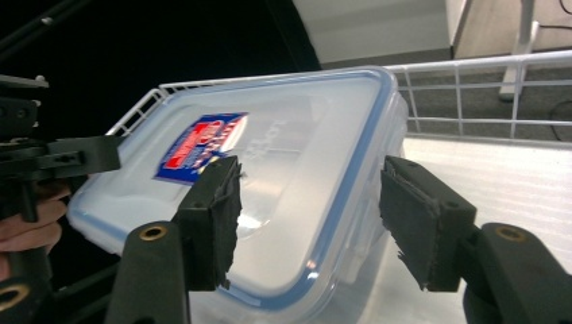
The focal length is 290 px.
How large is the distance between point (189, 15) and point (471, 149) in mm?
1249

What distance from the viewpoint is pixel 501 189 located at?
0.148 m

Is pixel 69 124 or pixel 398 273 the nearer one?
pixel 398 273

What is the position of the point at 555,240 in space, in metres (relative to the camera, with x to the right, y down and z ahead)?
(0.116, 0.034, 0.125)

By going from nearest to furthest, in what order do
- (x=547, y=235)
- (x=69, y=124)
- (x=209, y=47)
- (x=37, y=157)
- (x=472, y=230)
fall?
(x=472, y=230) → (x=547, y=235) → (x=37, y=157) → (x=69, y=124) → (x=209, y=47)

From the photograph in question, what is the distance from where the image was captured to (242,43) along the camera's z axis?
1.246 meters

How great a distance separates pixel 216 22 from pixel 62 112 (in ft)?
2.153

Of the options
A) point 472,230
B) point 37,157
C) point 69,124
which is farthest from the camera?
point 69,124

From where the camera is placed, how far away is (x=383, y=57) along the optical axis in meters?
1.575

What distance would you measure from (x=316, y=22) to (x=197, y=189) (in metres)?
1.646

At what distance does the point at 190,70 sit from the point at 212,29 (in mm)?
199

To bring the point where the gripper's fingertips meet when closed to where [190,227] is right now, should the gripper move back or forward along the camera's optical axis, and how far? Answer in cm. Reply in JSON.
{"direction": "back", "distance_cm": 4.1}

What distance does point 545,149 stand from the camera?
15.0 centimetres

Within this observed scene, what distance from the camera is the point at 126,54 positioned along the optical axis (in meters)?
1.039

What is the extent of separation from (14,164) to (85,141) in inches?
1.55

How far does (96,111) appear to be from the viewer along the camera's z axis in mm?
1009

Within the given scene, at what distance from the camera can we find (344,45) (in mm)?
1606

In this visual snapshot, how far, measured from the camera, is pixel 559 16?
1.213 metres

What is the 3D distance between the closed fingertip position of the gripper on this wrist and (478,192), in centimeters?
10.0

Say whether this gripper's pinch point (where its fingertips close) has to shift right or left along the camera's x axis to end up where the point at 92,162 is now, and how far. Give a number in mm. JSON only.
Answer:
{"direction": "left", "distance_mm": 131}

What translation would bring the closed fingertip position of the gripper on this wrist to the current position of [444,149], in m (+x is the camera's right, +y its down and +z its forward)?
(0.087, -0.014, 0.064)

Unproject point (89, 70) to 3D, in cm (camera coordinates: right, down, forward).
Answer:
(-65.3, -30.3, 97.1)

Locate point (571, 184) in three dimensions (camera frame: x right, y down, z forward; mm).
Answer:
(133, 11, 136)

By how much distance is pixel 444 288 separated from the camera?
0.072m

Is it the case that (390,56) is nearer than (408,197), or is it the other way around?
(408,197)

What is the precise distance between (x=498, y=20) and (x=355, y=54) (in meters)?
0.728

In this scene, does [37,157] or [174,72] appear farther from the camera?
[174,72]
